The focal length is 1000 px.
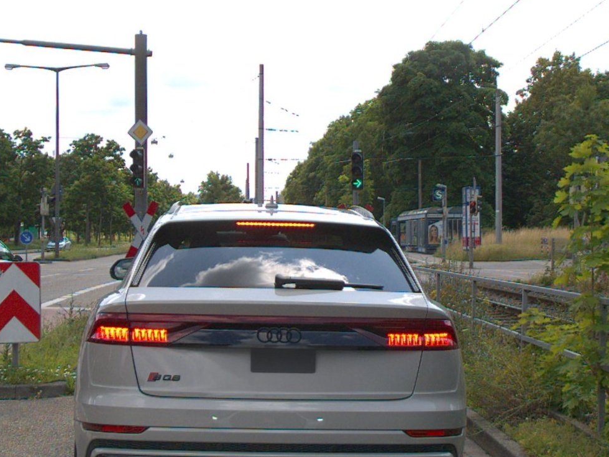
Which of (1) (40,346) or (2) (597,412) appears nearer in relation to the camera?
(2) (597,412)

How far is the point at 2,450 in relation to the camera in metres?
6.81

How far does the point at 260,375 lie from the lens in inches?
179

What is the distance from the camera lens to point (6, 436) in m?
7.38

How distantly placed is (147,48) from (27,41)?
263 centimetres

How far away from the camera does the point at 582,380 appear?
7874 mm

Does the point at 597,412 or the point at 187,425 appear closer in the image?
the point at 187,425

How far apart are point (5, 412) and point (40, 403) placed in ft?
2.04

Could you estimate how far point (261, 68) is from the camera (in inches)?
2269

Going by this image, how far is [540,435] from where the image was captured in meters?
6.87

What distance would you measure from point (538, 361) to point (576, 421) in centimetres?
119

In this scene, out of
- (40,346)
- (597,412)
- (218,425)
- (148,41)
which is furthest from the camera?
(148,41)

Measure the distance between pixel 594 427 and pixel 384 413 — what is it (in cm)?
302

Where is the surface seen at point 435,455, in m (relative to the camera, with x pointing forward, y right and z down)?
(4.52, 0.59, 0.97)

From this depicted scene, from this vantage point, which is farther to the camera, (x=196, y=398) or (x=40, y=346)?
(x=40, y=346)

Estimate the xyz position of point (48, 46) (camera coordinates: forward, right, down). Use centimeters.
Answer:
(2207, -566, -382)

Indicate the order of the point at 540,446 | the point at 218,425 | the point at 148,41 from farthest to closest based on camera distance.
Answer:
the point at 148,41
the point at 540,446
the point at 218,425

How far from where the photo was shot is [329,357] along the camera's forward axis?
14.7 ft

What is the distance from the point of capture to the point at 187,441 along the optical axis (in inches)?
174

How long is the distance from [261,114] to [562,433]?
5122 cm

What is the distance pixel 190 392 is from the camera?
4476 mm

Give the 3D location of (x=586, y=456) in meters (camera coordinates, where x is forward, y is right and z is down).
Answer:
(6.30, 1.76, 1.36)

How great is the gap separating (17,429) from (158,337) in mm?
3627
